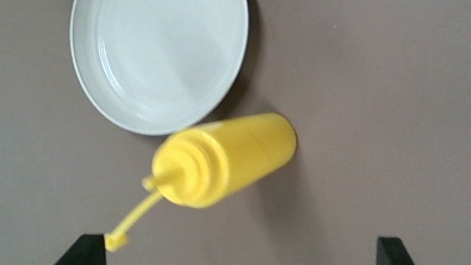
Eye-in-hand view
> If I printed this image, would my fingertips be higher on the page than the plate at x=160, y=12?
No.
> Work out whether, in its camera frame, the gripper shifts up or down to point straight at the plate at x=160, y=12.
Up.
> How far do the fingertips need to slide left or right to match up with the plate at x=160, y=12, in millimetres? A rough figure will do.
Left: 98 mm.
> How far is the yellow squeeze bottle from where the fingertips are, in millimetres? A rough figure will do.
Approximately 101 mm.
